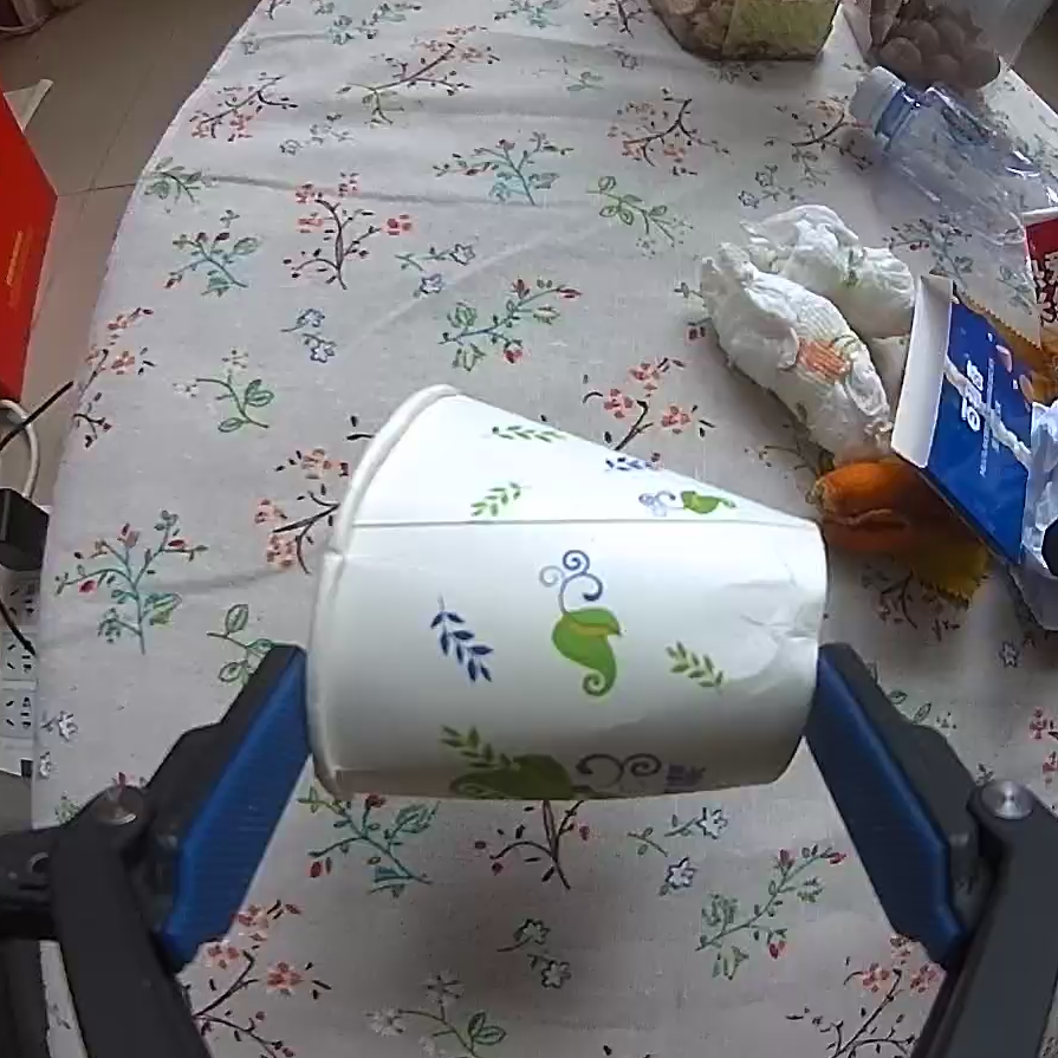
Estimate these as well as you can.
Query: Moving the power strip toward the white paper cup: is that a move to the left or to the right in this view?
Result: right
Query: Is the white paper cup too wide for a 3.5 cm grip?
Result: yep
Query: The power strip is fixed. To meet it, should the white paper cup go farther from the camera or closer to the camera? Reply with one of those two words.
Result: farther
